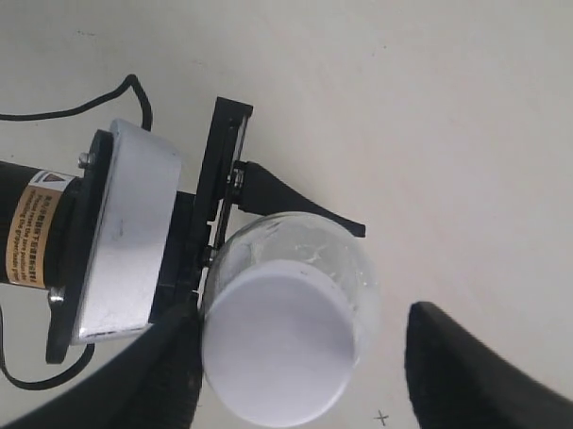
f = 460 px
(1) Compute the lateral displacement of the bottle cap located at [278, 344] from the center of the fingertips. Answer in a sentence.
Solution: My estimate is 0.3 in left.
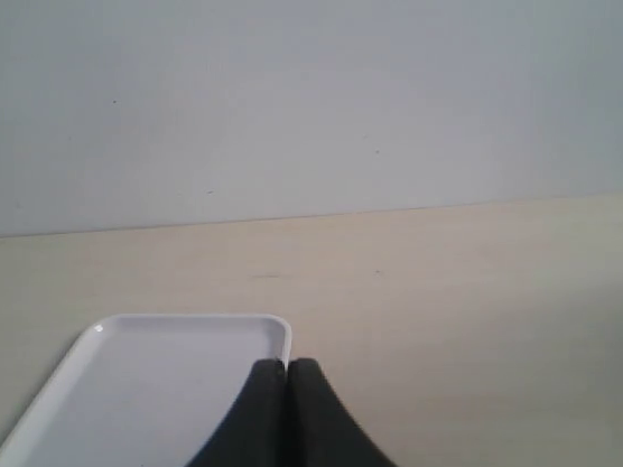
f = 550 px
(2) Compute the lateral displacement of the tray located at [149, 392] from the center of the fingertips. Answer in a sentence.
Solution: My estimate is 4.1 in left.
